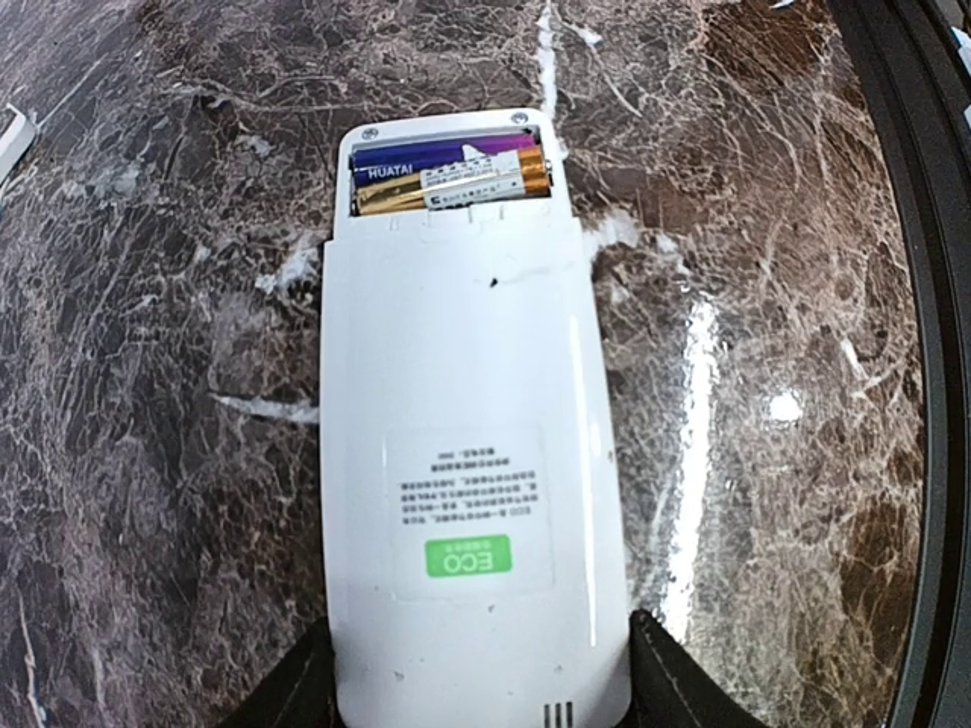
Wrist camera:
Up or down, and how much, to bring the fingers in line with the green ECO sticker at (483, 554) in the wrist camera picture (metres)?

up by 0.023

Sideways adjustment for the battery at (386, 163) (metres)?

left by 0.023

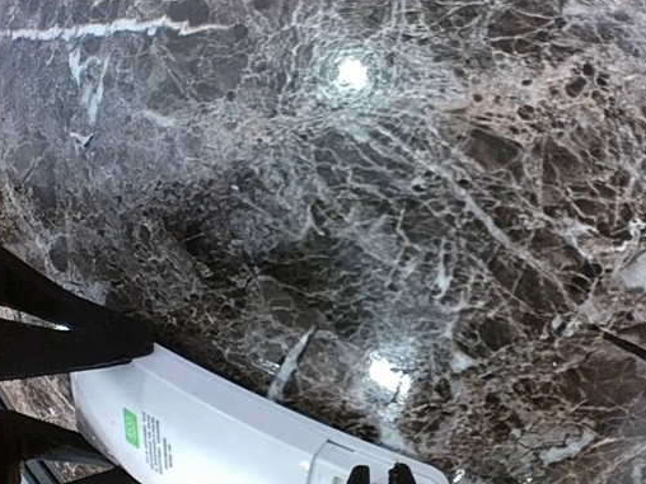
Sideways adjustment for the green ECO sticker at (131, 424) (metres)?

left by 0.082

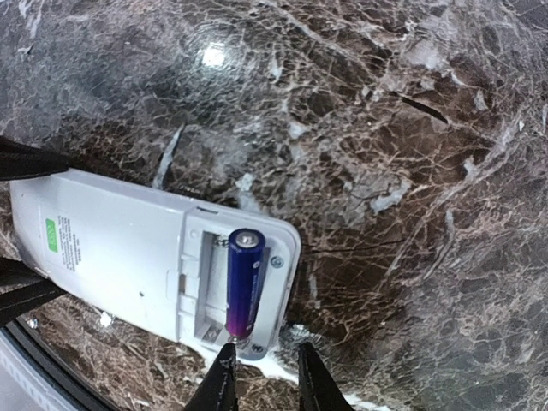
Sideways adjustment for the green ECO sticker at (50, 224) (metres)?

left by 0.092

